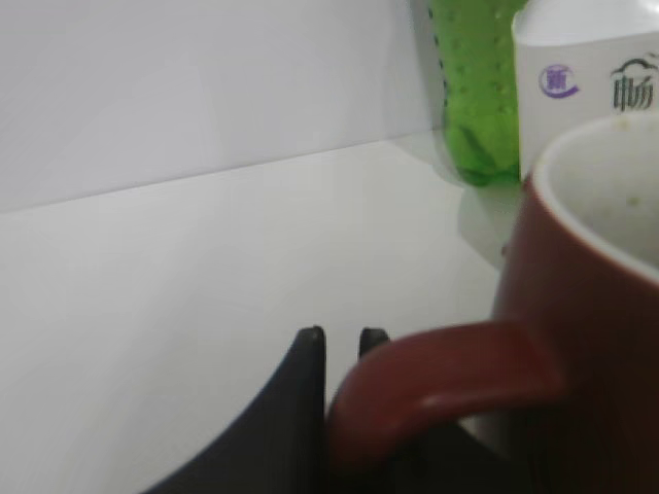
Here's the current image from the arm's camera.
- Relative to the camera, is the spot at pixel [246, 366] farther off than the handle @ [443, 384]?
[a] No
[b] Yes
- [b]
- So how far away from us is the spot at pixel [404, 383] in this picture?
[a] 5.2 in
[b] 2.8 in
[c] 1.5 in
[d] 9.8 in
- [b]
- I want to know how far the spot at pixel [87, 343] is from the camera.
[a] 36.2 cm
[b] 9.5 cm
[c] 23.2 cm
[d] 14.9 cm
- [c]
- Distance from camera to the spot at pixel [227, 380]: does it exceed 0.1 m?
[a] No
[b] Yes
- [b]
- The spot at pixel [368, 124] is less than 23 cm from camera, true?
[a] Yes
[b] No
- [b]
